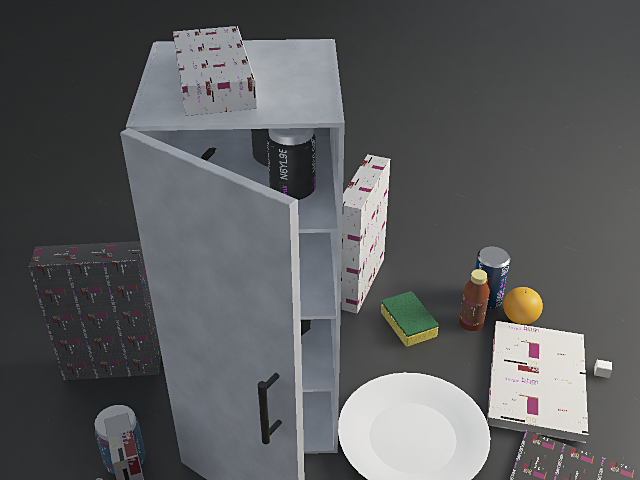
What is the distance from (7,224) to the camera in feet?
6.055

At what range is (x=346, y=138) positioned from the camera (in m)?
2.158

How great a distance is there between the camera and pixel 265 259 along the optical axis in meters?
0.867

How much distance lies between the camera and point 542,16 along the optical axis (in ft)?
9.335

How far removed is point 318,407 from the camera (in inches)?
55.10

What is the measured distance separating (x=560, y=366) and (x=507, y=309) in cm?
15.9

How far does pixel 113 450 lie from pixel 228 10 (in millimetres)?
2119

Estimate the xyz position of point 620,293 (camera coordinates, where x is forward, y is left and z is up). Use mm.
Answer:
(1650, -645, -115)

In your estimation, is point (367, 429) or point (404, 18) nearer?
point (367, 429)

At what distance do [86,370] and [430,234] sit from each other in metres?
0.831

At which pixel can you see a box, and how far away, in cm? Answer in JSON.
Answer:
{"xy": [214, 71], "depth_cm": 94.9}

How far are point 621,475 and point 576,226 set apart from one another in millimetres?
710

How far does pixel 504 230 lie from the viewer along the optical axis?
1824mm

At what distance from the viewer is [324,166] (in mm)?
1147

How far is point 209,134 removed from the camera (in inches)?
47.53

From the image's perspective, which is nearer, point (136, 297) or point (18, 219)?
point (136, 297)

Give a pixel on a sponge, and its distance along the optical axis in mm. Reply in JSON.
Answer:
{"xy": [409, 318], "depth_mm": 1541}

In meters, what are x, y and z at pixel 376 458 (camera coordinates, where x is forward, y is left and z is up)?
(1.314, -0.097, -0.373)

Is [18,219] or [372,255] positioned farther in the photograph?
[18,219]
